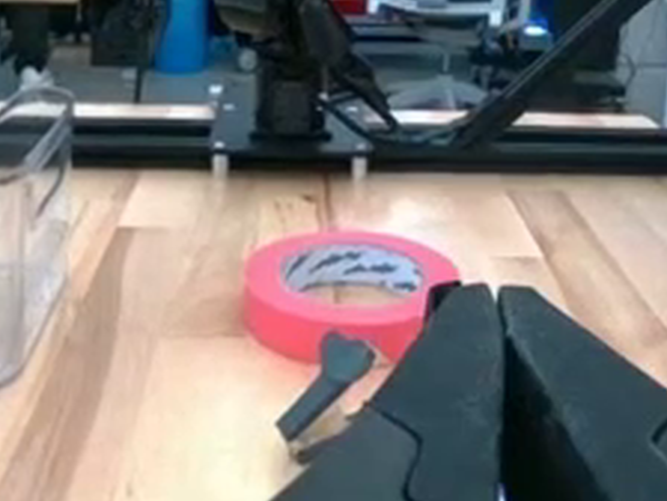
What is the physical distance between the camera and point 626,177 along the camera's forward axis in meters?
0.766

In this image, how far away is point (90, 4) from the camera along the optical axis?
2.098m

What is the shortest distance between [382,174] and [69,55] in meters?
1.895

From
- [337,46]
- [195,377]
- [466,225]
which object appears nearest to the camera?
[195,377]

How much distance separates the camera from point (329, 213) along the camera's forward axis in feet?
2.208

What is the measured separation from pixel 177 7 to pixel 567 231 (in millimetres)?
3021

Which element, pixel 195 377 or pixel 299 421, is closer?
pixel 299 421

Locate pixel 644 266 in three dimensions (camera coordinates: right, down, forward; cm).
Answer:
(20.0, 1.0, 60.6)

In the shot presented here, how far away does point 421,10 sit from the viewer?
3.405m

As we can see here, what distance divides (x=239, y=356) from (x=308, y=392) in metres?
0.080

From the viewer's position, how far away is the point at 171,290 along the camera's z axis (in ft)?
1.821

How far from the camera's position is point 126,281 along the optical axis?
56.6cm

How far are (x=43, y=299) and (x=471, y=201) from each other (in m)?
0.317

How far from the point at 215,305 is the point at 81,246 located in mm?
117

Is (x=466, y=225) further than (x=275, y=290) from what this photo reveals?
Yes

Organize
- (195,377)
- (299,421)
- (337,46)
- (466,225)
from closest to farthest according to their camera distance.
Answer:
(299,421) → (195,377) → (466,225) → (337,46)

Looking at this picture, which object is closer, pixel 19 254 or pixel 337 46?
pixel 19 254

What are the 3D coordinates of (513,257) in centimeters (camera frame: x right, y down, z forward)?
(11.6, 0.4, 61.4)

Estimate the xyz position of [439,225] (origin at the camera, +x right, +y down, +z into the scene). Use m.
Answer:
(0.073, -0.018, 0.658)

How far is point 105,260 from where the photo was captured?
1.937 feet

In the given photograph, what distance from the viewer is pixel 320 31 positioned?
2.333 ft

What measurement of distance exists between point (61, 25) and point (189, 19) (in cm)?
118.1

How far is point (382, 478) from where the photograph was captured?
65mm
